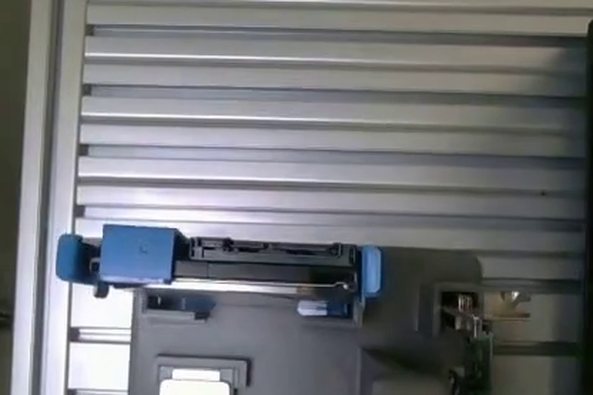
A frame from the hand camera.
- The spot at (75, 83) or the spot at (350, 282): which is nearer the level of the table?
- The spot at (75, 83)
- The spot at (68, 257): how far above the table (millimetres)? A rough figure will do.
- 168 millimeters
